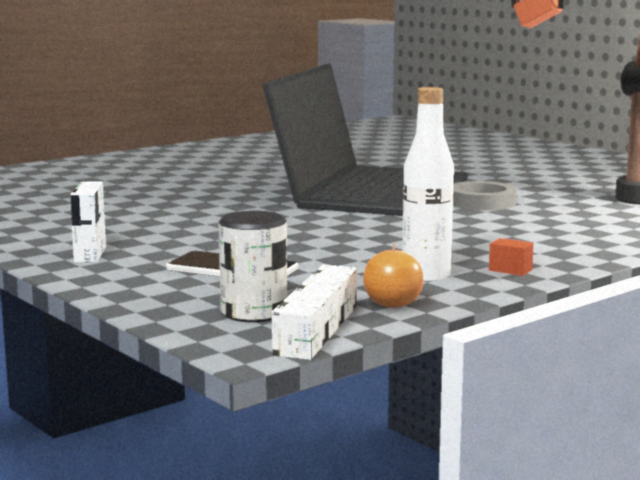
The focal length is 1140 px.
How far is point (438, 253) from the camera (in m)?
1.40
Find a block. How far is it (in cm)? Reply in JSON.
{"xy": [535, 11], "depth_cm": 154.2}
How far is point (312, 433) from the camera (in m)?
2.91
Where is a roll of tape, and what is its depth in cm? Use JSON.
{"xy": [483, 195], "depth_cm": 175.9}
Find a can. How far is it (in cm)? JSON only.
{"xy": [252, 264], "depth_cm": 122.6}
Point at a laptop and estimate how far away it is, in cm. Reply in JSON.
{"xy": [328, 149], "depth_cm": 193.8}
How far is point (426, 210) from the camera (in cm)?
137.9
